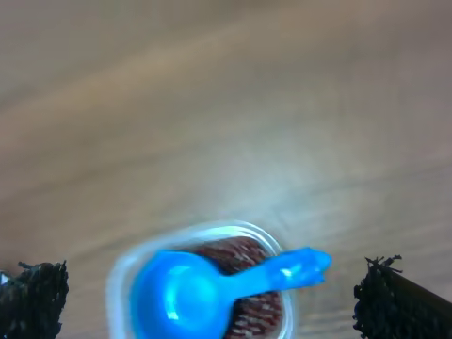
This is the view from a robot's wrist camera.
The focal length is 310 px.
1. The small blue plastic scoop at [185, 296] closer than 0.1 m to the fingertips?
no
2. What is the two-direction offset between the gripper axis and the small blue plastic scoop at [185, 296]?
left: 0.028 m and down: 0.136 m
